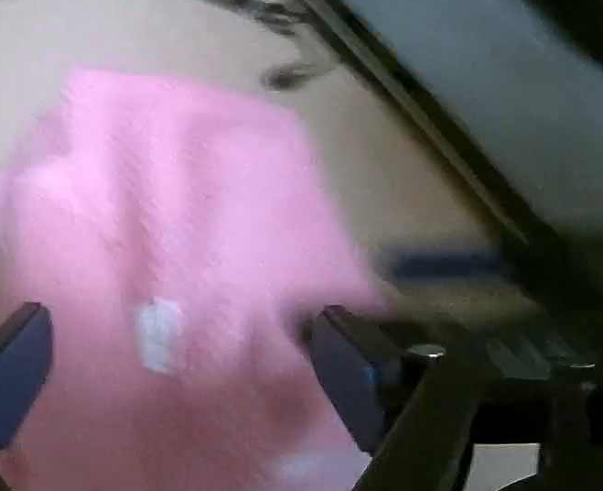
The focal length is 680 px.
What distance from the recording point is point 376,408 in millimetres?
109

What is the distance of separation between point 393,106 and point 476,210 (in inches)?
4.16

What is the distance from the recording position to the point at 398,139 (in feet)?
1.614

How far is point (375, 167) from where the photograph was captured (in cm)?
45.2

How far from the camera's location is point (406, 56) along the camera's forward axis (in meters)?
0.489

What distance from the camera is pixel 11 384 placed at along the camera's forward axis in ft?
0.356

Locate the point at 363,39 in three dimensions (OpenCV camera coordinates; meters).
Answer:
(0.051, -0.156, 0.513)

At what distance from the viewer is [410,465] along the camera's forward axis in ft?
0.253

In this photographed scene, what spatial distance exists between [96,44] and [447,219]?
253mm

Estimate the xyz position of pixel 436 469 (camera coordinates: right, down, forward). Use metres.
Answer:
(0.016, 0.026, 0.076)

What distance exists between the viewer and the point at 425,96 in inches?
18.95

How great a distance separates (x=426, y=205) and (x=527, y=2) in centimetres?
15.1

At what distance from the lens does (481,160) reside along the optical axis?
0.456 metres

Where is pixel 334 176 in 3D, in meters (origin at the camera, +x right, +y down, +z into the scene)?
(0.020, -0.042, 0.419)

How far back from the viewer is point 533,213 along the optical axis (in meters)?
0.432
